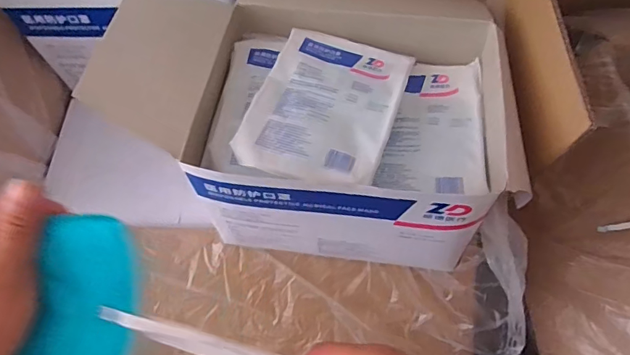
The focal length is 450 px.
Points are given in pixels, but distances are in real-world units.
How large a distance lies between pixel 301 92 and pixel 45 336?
0.903ft

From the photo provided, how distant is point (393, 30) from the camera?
0.465 meters

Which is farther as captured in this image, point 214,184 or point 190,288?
point 190,288

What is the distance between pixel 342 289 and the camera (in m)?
0.522

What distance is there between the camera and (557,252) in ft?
1.840

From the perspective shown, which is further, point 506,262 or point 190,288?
point 190,288

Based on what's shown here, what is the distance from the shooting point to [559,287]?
0.551 metres

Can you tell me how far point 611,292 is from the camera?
50.9cm

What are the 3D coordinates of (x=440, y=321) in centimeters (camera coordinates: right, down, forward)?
(14.4, 16.5, 51.5)

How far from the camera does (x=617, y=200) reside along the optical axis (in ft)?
1.756

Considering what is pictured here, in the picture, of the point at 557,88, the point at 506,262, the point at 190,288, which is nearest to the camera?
the point at 557,88

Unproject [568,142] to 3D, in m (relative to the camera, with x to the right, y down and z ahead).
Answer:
(0.209, -0.029, 0.364)

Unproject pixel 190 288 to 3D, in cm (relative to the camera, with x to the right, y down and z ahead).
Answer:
(-14.0, 12.5, 51.7)

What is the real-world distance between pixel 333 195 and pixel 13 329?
0.230 metres

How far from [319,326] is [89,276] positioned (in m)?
0.327

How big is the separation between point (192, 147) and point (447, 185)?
22.7 cm

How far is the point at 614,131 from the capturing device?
55.3 cm

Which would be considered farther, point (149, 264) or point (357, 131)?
point (149, 264)

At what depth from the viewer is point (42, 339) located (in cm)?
25.7

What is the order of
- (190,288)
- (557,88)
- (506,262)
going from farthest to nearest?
(190,288) > (506,262) > (557,88)

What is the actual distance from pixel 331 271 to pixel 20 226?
337mm

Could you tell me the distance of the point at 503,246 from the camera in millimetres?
463

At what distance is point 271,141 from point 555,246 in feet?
1.317
